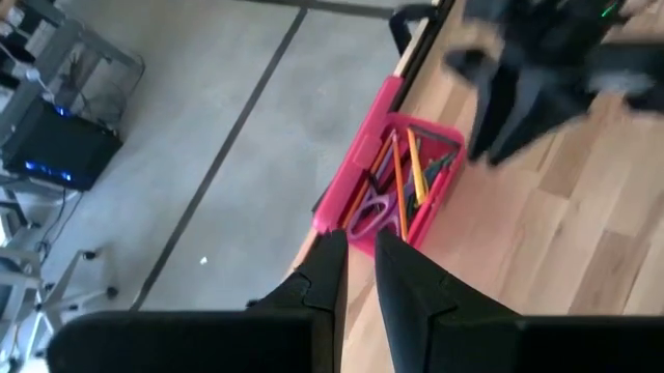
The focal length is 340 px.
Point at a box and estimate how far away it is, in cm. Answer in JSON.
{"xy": [365, 155], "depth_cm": 39.4}
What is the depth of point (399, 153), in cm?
54.1
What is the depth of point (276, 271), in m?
1.529
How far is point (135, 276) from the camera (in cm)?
191.3
